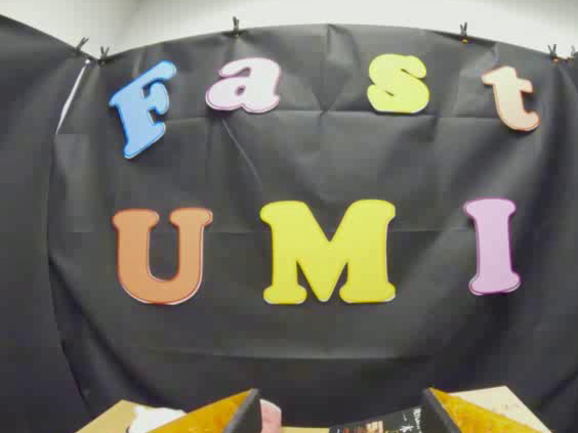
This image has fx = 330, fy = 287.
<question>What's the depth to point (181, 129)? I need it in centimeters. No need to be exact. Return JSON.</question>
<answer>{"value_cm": 98}</answer>
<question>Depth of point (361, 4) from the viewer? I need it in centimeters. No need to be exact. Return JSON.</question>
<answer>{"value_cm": 102}</answer>
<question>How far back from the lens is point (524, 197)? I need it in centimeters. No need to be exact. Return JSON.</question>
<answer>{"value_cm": 77}</answer>
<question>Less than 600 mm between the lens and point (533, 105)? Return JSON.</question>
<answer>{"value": false}</answer>
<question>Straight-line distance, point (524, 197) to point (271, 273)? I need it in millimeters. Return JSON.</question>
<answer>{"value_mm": 763}</answer>
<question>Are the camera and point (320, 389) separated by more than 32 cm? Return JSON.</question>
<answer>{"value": true}</answer>
